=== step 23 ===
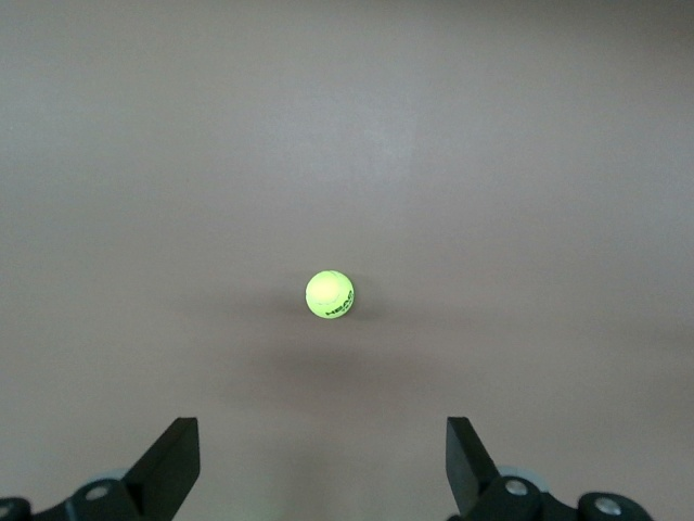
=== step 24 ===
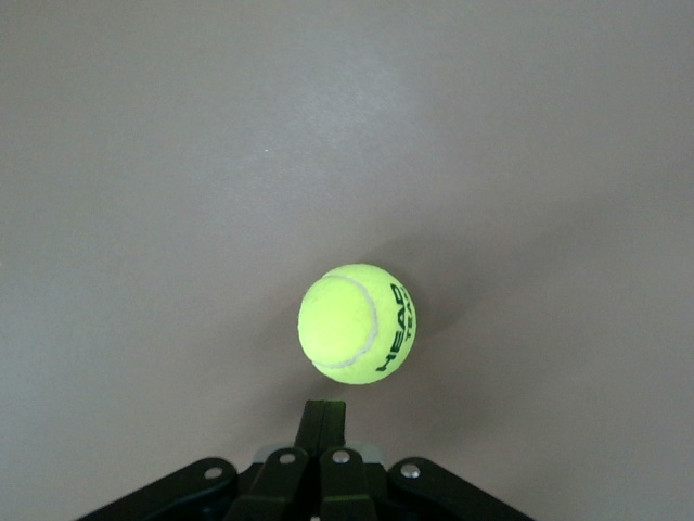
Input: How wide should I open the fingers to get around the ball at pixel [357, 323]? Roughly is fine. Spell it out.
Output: seven centimetres
